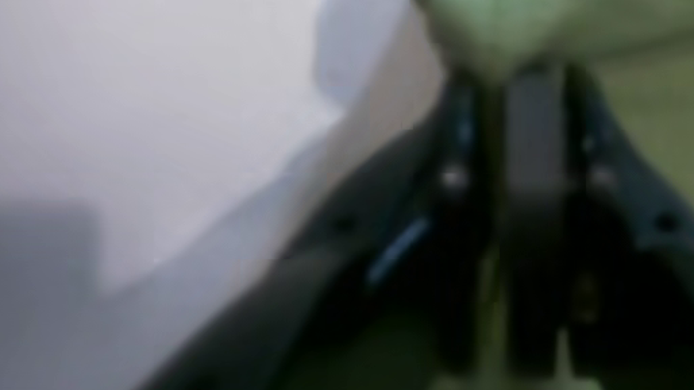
I'm trying to figure out if the surface at 420,64 or the surface at 427,197 is closer to the camera. Which? Answer: The surface at 427,197.
Estimate the true distance between the surface at 647,203 and the surface at 427,197. A rough figure will do. Answer: 26 mm.
Give the depth of the surface at 390,238 relative to the camera. A rough figure will do. Answer: 82 mm.
Compute the depth of the surface at 466,149 in camera coordinates. A rough figure will do. Answer: 95 mm.
Camera-wise, the surface at 347,15 or the surface at 608,173, which is closer? Answer: The surface at 608,173.
